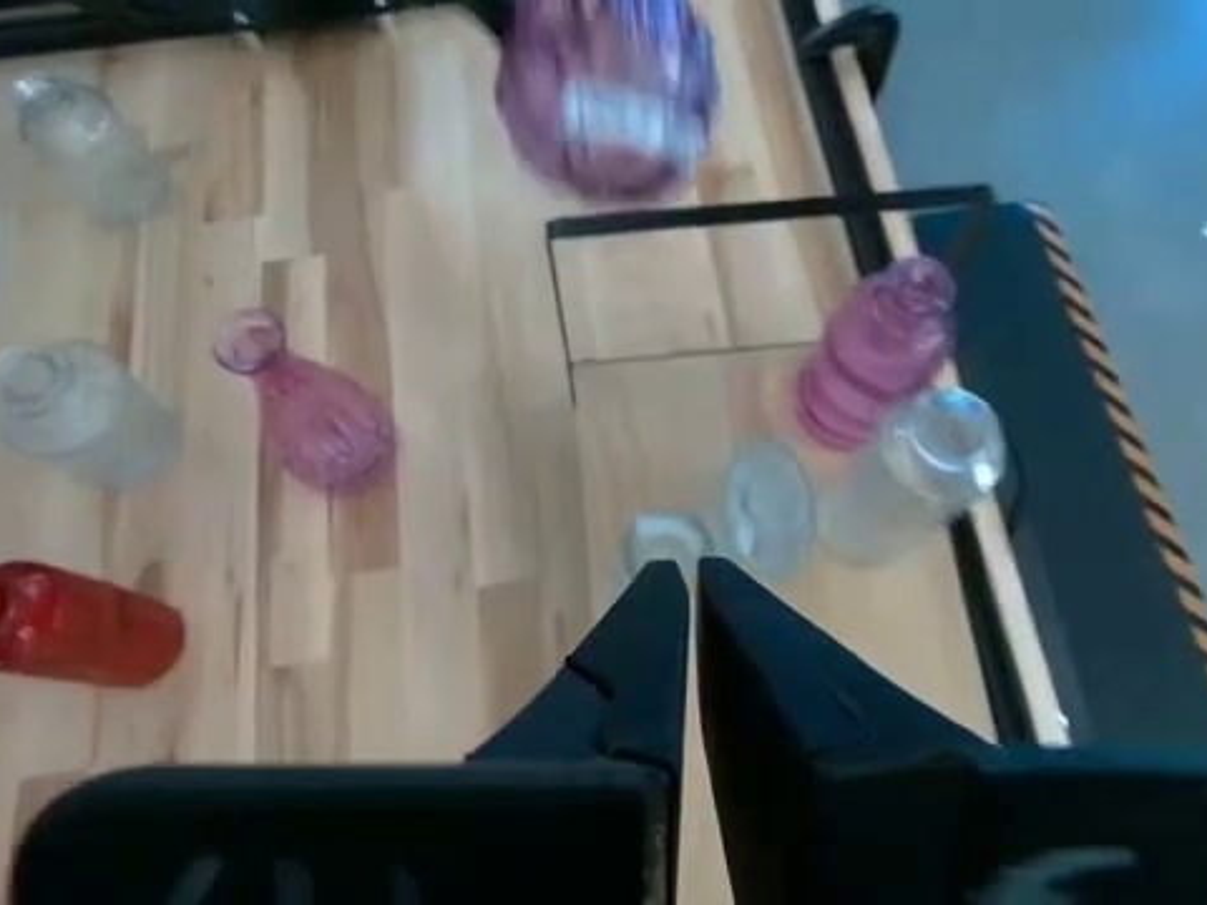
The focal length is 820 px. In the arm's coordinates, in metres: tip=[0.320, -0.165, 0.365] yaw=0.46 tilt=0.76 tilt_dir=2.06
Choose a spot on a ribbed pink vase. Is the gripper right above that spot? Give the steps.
Ribbed pink vase: at (883, 350)
Where the gripper would land: (642, 749)
Offset right in the image ≈ 0.111 m
Offset up in the image ≈ 0.166 m
Image right, in the arm's axes = (cos(yaw), sin(yaw)) = (cos(0.46), sin(0.46)) = (0.896, 0.444)
Image up, in the arm's axes = (-sin(yaw), cos(yaw)) = (-0.444, 0.896)
Move = offset right · image right + offset up · image up = 0.111 · (0.896, 0.444) + 0.166 · (-0.444, 0.896) = (0.026, 0.198) m
Goal = tip + move = (0.320, -0.165) + (0.026, 0.198) = (0.346, 0.033) m
Length of the move = √(0.026² + 0.198²) = 0.200 m
Lined up (within 0.02 m)? 0.200 ≥ 0.02, so no
